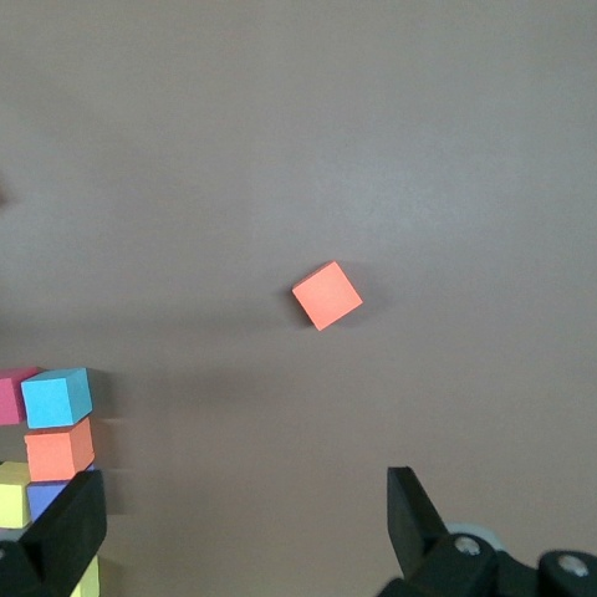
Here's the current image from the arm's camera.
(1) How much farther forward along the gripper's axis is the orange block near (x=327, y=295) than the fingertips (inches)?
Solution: 16.1 inches more.
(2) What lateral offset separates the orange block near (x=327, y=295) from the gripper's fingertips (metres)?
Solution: Probably 0.072 metres to the right.
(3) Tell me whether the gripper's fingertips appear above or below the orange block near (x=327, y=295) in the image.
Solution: In the image, the gripper's fingertips are below the orange block near (x=327, y=295).
